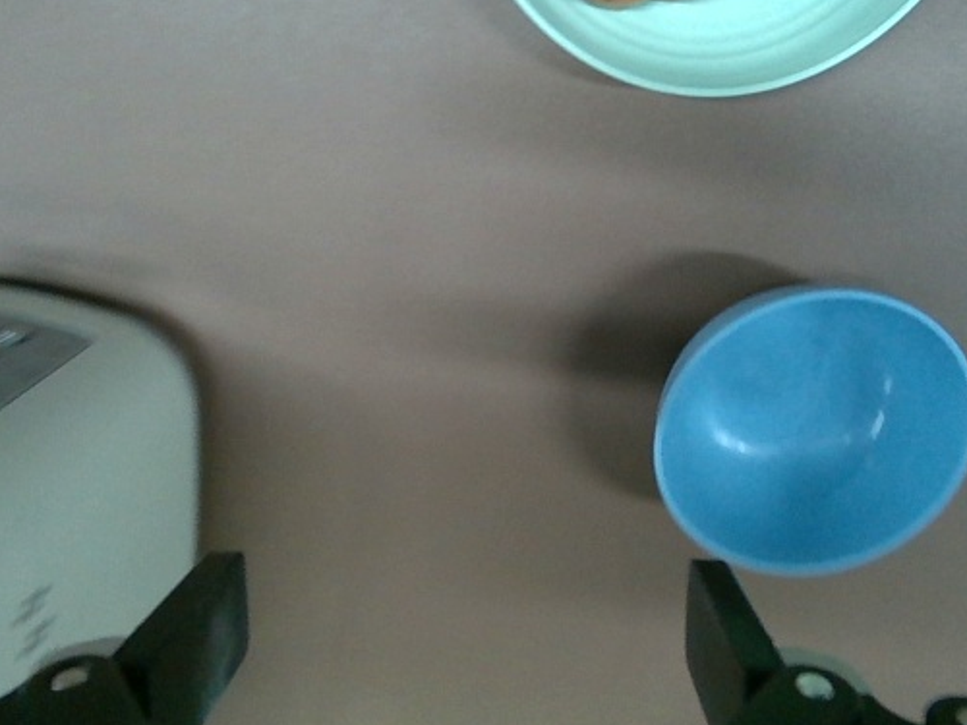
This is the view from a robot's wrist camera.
gripper lateral delta to the blue bowl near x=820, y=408: 15.8cm right
the blue bowl along-axis offset from the gripper tips: 19.9cm
